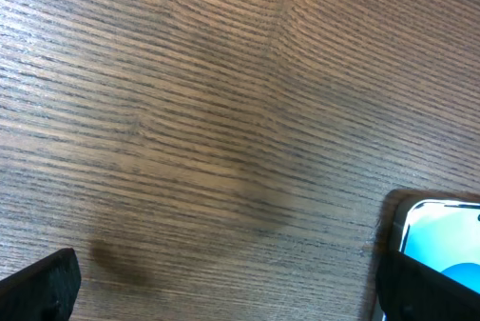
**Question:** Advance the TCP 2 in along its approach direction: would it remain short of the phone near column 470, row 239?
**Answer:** No.

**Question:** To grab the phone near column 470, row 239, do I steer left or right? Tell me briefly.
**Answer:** Right, no doubt.

